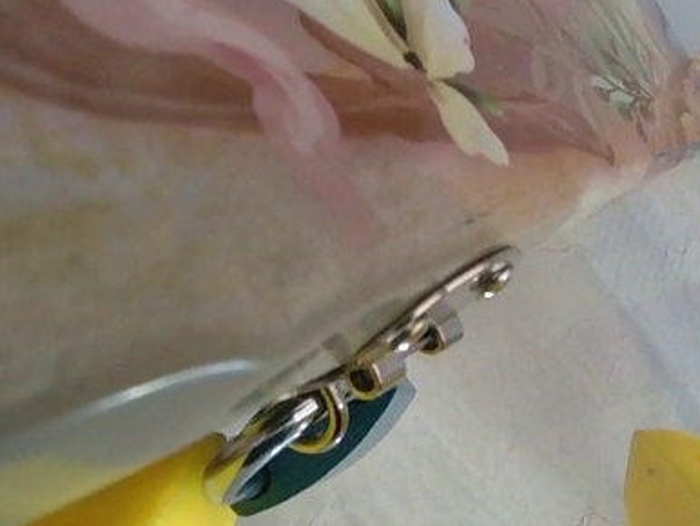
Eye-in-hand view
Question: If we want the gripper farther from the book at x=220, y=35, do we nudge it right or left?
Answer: Right

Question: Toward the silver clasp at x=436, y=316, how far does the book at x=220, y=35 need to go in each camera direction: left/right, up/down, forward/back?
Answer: Right: 0.021 m, down: 0.031 m and forward: 0.023 m

